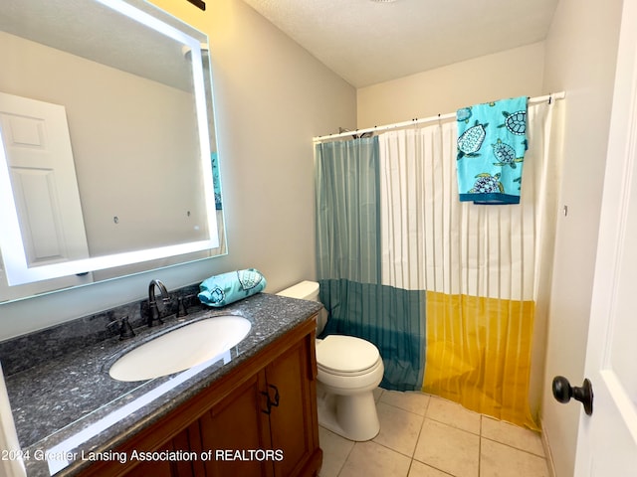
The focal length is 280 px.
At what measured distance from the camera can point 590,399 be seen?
562 millimetres

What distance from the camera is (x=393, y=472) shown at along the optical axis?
138 centimetres

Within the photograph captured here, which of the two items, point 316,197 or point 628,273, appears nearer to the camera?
point 628,273

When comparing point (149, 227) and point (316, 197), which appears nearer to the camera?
point (149, 227)

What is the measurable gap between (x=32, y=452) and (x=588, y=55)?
195 centimetres

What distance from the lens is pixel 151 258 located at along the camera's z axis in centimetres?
117

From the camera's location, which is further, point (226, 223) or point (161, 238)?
point (226, 223)

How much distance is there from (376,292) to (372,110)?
166 centimetres

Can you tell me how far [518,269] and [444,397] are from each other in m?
0.97

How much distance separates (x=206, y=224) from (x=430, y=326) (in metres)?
1.52

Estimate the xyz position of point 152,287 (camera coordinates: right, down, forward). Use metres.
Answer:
(-0.65, 0.19, 1.09)

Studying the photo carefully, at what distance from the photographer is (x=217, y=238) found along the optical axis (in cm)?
140

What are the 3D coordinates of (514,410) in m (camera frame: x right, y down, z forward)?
(1.14, 1.01, 1.62)

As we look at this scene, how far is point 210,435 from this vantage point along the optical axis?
0.83 metres

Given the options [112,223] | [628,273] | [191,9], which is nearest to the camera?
[628,273]

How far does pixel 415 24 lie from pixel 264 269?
1.73m

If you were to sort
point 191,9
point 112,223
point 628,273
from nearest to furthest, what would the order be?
point 628,273
point 112,223
point 191,9

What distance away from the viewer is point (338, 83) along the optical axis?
2.31 metres

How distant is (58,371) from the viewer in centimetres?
84

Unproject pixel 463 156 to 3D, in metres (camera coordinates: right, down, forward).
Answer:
(0.80, -0.45, 1.54)

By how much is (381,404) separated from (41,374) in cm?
173

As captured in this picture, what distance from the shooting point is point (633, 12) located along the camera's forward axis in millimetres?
475

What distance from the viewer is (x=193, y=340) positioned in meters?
1.15
